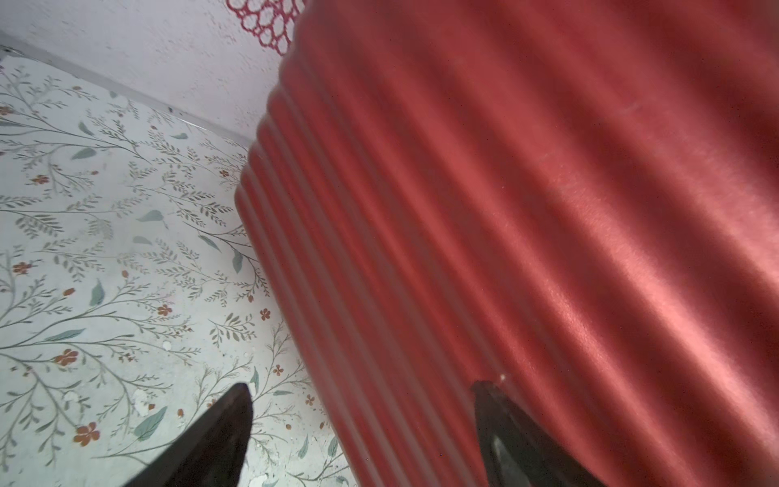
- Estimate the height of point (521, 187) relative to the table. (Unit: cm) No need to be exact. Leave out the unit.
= 38
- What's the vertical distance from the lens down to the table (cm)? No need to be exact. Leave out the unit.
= 42
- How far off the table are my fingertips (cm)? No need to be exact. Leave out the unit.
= 33
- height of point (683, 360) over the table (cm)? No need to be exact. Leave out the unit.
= 39
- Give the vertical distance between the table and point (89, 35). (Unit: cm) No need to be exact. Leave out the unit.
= 6
